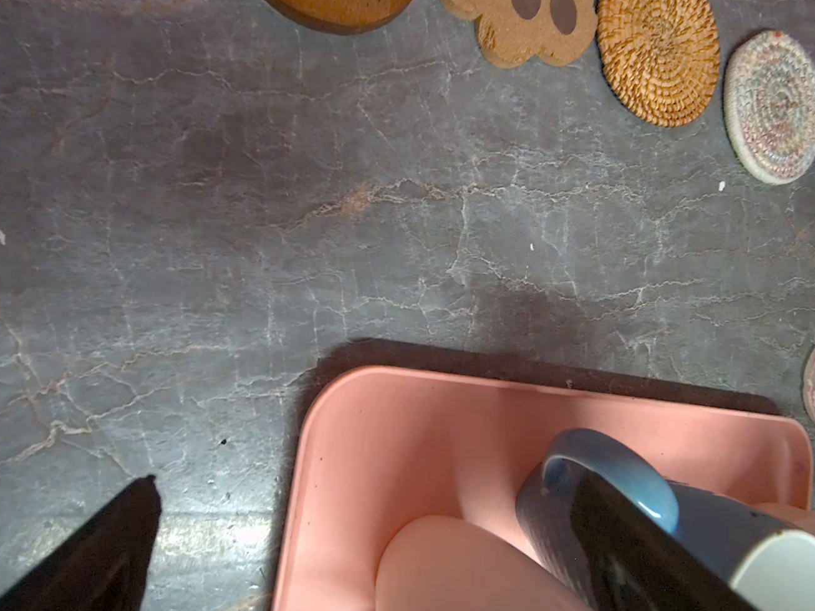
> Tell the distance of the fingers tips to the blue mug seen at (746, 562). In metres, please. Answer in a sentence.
The separation between the fingertips and the blue mug seen at (746, 562) measures 0.141 m.
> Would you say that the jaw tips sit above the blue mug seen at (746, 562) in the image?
Yes.
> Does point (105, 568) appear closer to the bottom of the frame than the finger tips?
Yes.
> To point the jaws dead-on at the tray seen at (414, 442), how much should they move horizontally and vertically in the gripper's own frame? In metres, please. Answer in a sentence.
The in-plane displacement from the gripper axis to the tray seen at (414, 442) amounts to 0.026 m right and 0.085 m down.
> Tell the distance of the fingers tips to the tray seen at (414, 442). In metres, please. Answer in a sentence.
The separation between the fingertips and the tray seen at (414, 442) measures 0.127 m.
